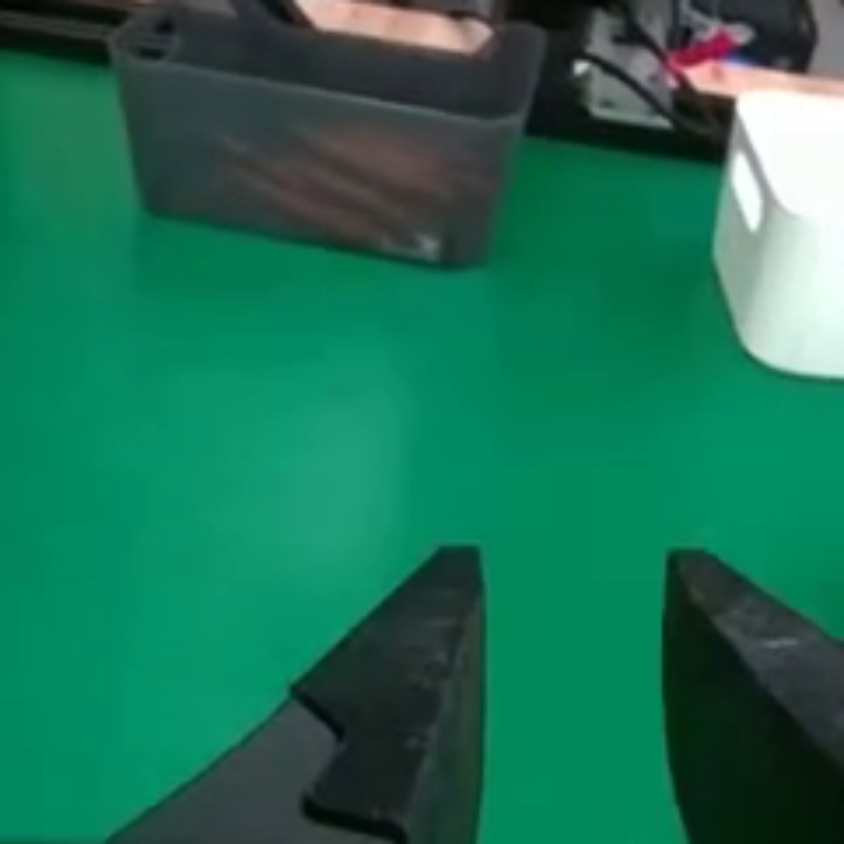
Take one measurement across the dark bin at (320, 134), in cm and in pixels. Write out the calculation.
Real span ≈ 18.0 cm
Opposite edges: (121, 84), (514, 151)
Apparent span = √((514 - 121)² + (151 - 84)²) = 399 px
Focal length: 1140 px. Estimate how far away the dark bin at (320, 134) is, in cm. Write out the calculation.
Distance from the camera = focal length · real span / apparent span = 1140 · 18.0 / 399 = 51.4 cm
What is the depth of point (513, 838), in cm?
31.8
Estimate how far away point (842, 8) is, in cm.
356.5
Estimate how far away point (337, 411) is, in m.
0.457
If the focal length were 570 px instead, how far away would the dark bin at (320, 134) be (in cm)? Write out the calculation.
Distance from the camera = focal length · real span / apparent span = 570 · 18.0 / 399 = 25.7 cm
